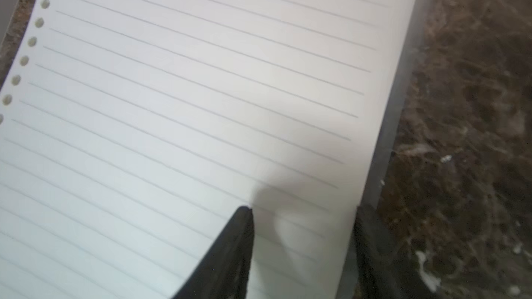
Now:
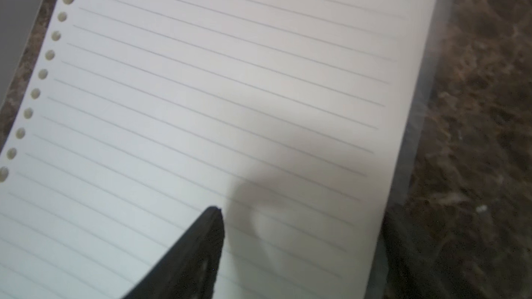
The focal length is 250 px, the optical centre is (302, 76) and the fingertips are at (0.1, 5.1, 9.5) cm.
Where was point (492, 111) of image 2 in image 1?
[459, 66]
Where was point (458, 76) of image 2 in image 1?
[428, 33]
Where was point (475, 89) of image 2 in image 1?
[443, 45]
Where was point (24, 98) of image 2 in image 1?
[4, 84]
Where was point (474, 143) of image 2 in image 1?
[441, 97]
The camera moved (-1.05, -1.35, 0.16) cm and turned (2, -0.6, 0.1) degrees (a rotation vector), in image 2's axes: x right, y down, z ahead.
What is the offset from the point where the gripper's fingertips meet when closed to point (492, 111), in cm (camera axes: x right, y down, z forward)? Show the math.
Match in image 1: (459, 66)
Lens distortion: small
Without the rotation = (459, 66) rotated by (-2, 0.6, -0.1) degrees = (463, 74)
Disparity in y = 74 - 111 = -37 px
Pixels from centre = 74 - 76 = -2 px
Depth = (focal length · move down - pixels from centre · move ahead) / disparity = (250 · (-1.35) - (-2) · 0.16) / (-37) = (-337.5 - (-0.32)) / (-37) = -337.18 / (-37) = 9.1 cm
Right of the camera = (x - centre x) · depth / focal length = (492 - 302) · 9.1 / 250 = 6.9 cm
Down from the camera = (y - centre y) · depth / focal length = (111 - 76) · 9.1 / 250 = 1.3 cm
From the fingertips = (right, down, depth) - fingertips = (6.9, 1.3, 9.1) - (0.1, 5.1, 9.5) = (6.8, -3.8, -0.4) cm
Between the fingers? no
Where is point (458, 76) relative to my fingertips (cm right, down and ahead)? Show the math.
Match in image 1: (428, 33)
Lens distortion: small
Without the rotation = (428, 33) rotated by (-2, 0.6, -0.1) degrees = (431, 42)
Disparity in y = 42 - 76 = -34 px
Pixels from centre = 42 - 76 = -34 px
Depth = (focal length · move down - pixels from centre · move ahead) / disparity = (250 · (-1.35) - (-34) · 0.16) / (-34) = (-337.5 - (-5.44)) / (-34) = -332.06 / (-34) = 9.8 cm
Right of the camera = (x - centre x) · depth / focal length = (458 - 302) · 9.8 / 250 = 6.1 cm
Down from the camera = (y - centre y) · depth / focal length = (76 - 76) · 9.8 / 250 = 0.0 cm
From the fingertips = (right, down, depth) - fingertips = (6.1, 0.0, 9.8) - (0.1, 5.1, 9.5) = (6.0, -5.1, 0.3) cm
Between the fingers? no
